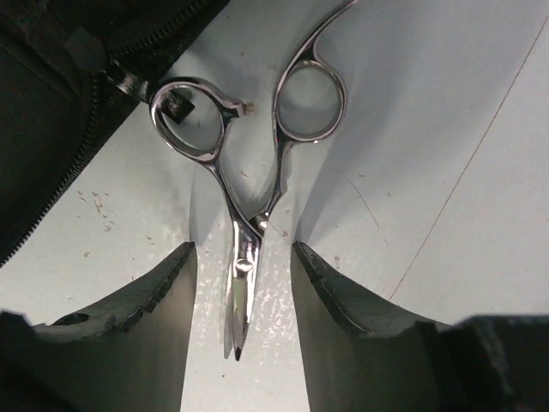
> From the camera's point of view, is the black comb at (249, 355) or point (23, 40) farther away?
not in frame
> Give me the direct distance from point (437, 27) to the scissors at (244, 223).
0.088 m
